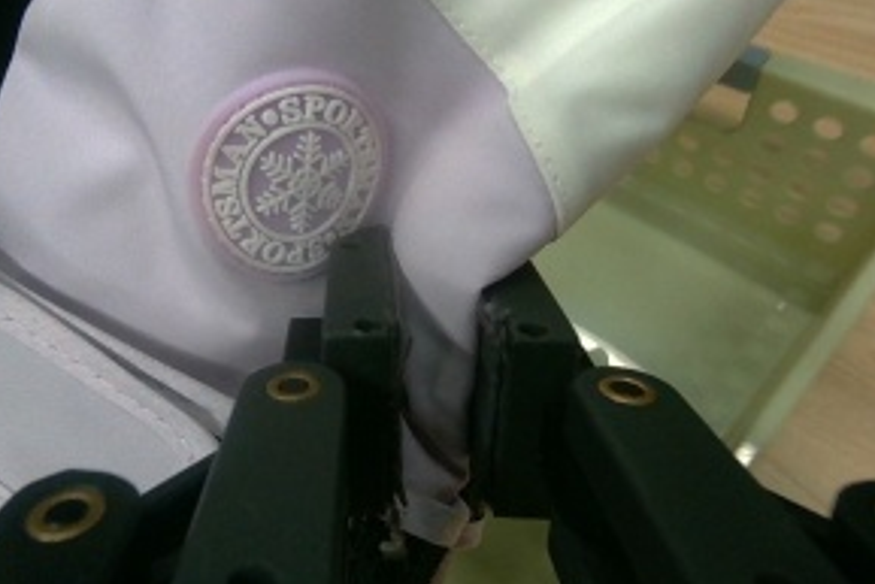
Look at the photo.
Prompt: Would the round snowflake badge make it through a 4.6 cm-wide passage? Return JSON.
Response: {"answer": true}

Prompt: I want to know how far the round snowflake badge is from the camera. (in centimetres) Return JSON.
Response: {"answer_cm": 9.4}

